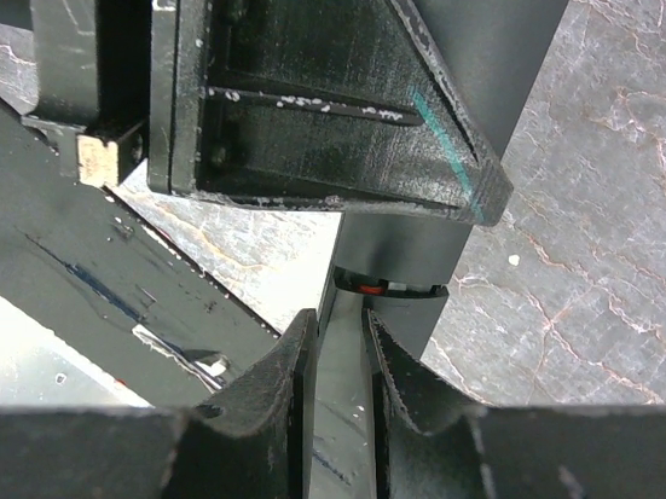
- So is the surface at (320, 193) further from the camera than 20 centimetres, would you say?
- Nope
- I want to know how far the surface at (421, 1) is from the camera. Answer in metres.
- 0.104 metres
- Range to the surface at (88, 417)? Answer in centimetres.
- 3.5 centimetres
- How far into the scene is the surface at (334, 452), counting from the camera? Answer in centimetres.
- 36.6 centimetres
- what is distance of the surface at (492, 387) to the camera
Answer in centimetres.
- 33.6 centimetres
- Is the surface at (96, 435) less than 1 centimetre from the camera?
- Nope
